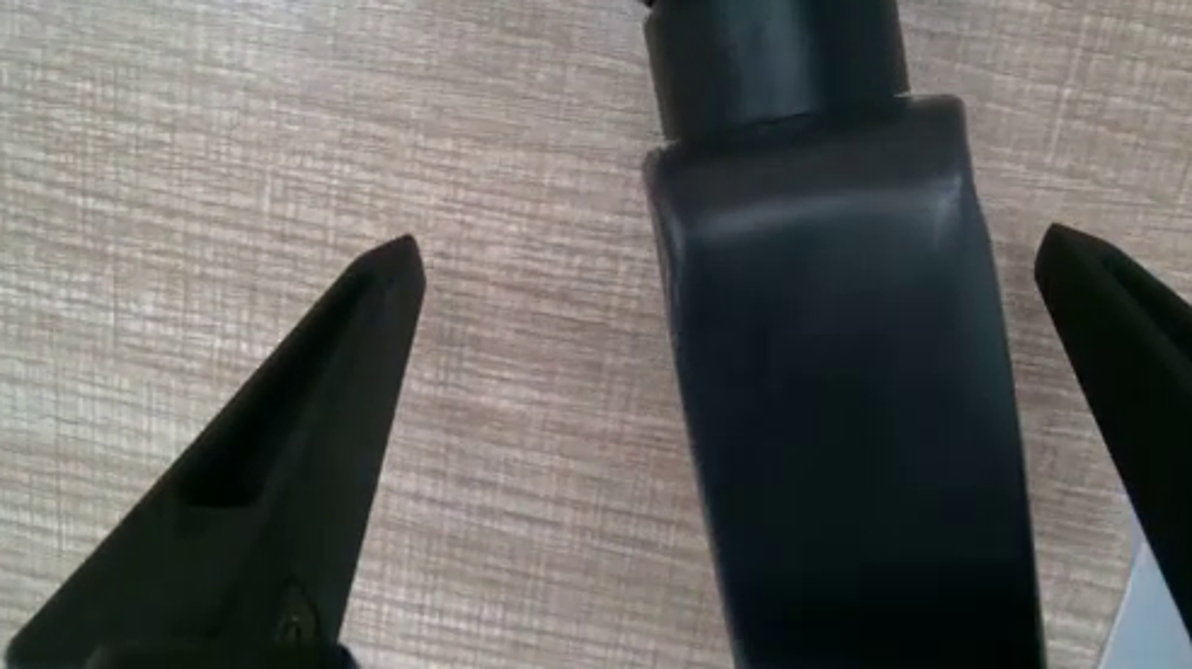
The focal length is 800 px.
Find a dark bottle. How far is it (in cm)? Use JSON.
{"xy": [815, 202], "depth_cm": 8.0}
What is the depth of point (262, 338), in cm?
15.3
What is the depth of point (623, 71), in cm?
13.8
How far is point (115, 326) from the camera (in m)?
0.15
